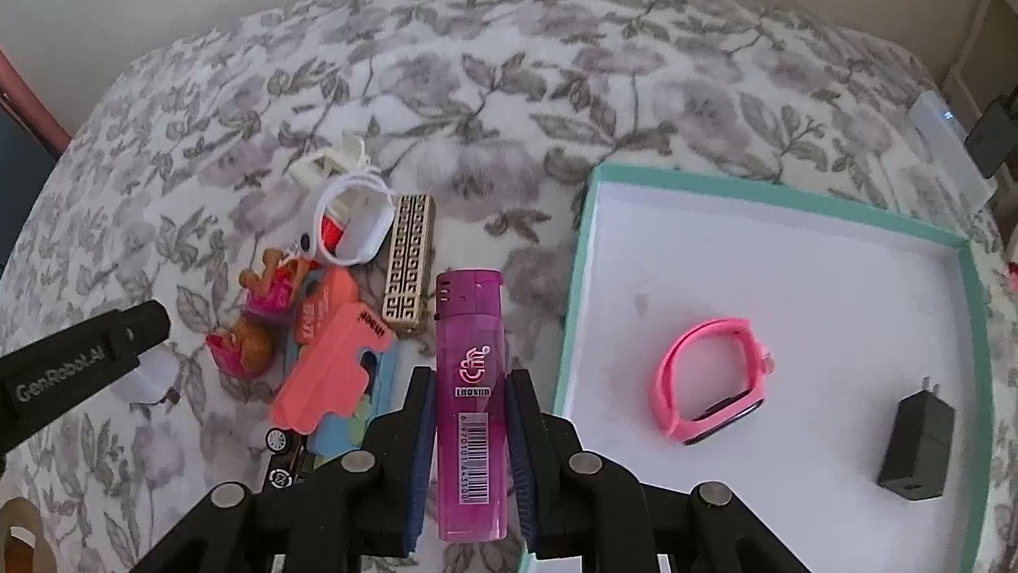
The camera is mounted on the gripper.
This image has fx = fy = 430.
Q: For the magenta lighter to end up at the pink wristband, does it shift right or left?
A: right
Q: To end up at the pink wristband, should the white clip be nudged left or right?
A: right
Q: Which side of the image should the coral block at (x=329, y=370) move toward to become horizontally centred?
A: right
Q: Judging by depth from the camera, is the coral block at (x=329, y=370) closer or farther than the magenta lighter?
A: farther
